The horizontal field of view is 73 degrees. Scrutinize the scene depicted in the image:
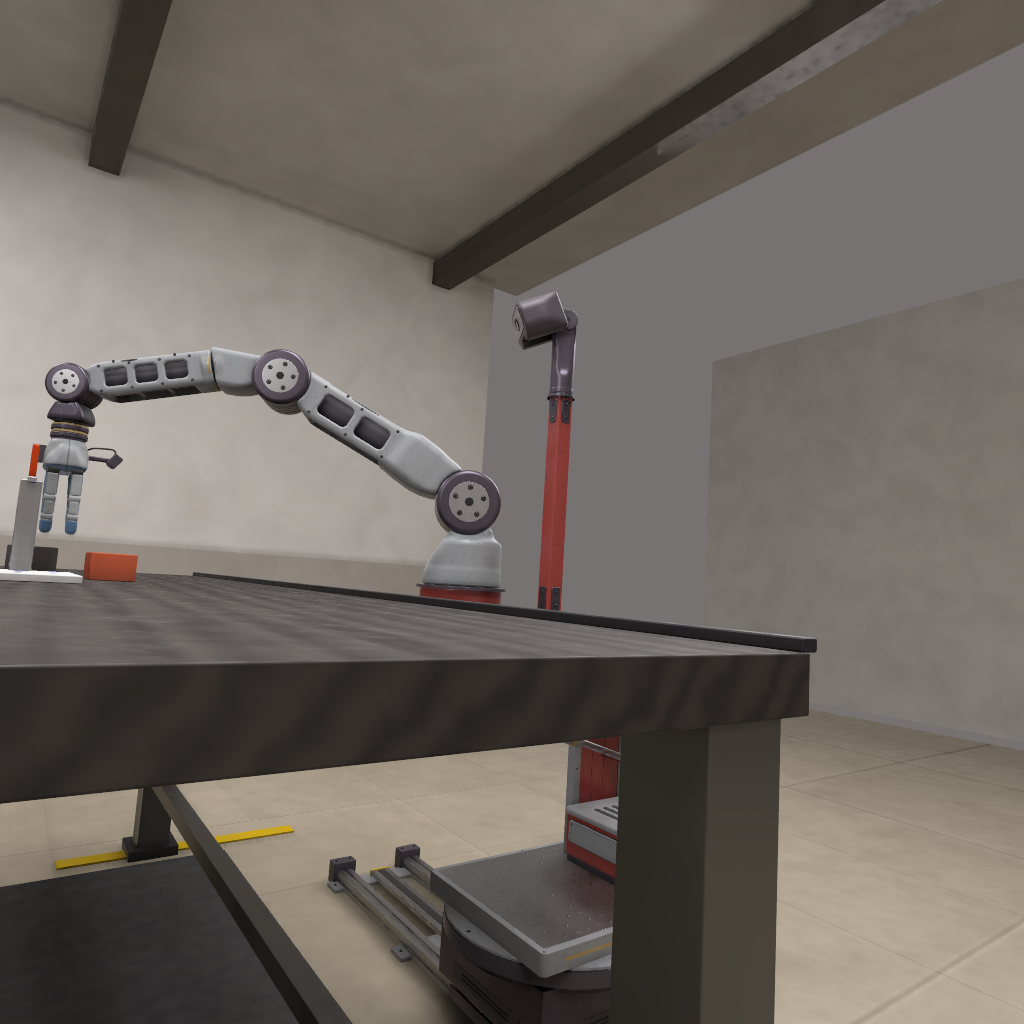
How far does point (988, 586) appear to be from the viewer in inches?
209.52

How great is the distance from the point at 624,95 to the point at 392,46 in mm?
1153

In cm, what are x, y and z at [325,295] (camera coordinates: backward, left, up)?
(-487.7, 131.0, 152.0)

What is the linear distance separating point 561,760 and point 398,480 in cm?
273.1

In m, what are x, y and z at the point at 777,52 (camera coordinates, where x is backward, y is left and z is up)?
(-2.990, -1.143, 1.978)

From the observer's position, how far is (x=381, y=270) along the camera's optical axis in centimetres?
514.3

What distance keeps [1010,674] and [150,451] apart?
6150mm

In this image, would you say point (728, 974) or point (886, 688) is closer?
point (728, 974)

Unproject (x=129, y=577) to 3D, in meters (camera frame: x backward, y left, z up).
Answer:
(-1.277, 0.703, -0.120)

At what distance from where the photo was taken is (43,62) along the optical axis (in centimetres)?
351.2

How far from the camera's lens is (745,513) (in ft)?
23.467

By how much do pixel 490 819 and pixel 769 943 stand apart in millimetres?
2332

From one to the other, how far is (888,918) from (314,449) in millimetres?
4026

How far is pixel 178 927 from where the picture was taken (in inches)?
68.15

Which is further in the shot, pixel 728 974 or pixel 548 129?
pixel 548 129

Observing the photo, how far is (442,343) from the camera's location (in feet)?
17.799

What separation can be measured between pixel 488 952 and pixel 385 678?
1.190 metres

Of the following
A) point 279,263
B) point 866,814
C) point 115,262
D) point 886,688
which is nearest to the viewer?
point 866,814

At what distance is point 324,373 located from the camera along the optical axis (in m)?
4.846

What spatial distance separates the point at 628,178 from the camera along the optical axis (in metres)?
3.849

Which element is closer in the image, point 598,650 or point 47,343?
point 598,650

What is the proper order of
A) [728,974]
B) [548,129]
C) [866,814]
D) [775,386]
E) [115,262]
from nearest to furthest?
[728,974] < [866,814] < [548,129] < [115,262] < [775,386]

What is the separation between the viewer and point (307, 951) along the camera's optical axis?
167.3 cm
